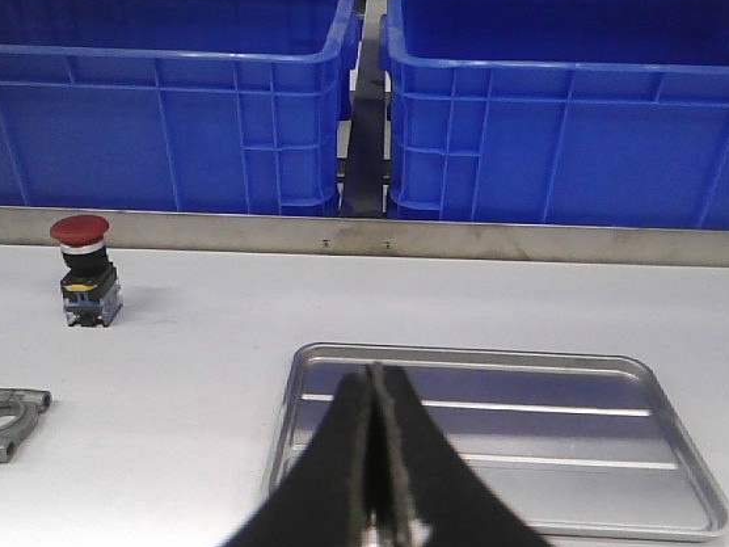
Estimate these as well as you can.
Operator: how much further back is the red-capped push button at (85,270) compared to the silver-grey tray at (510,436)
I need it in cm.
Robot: About 7.8 cm.
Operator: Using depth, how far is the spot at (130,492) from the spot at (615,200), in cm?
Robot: About 44.9 cm.
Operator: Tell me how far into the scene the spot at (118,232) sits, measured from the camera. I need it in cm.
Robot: About 59.3 cm.
